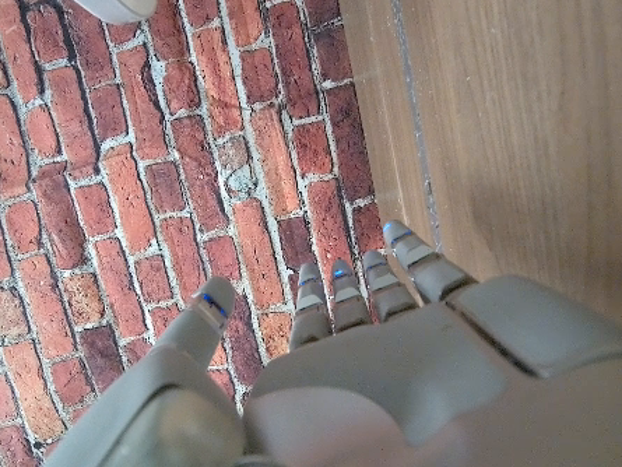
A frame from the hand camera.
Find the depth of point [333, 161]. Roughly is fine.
55 cm.
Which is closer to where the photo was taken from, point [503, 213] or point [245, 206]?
Point [503, 213].
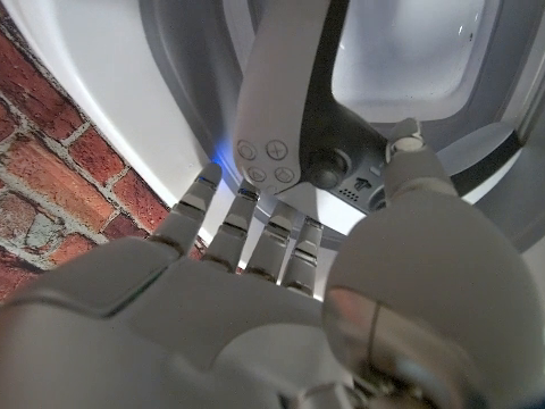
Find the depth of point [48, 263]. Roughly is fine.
44 cm.
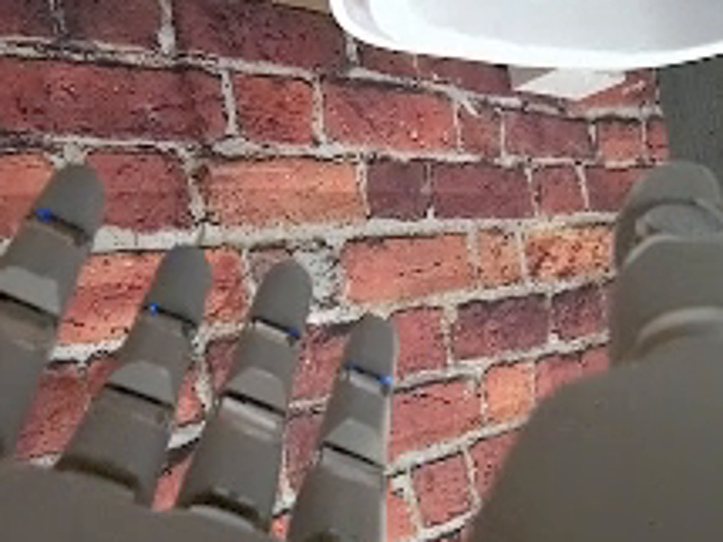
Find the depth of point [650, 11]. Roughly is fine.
34 cm.
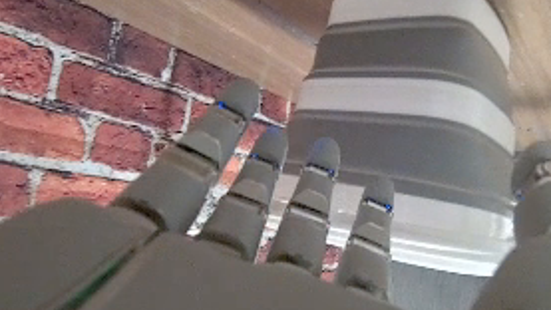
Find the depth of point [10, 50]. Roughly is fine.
58 cm.
